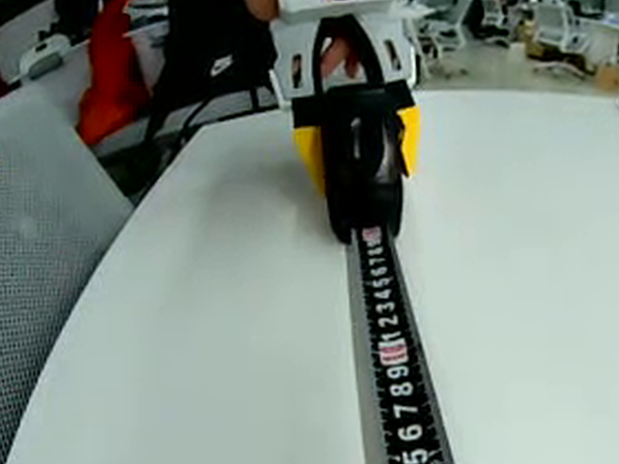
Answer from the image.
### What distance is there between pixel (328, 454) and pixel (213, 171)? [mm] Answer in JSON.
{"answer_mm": 329}

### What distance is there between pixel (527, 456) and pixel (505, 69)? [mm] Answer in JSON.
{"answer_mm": 4392}

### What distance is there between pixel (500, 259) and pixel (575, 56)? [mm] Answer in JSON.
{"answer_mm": 4749}

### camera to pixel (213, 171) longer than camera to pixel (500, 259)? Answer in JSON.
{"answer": true}

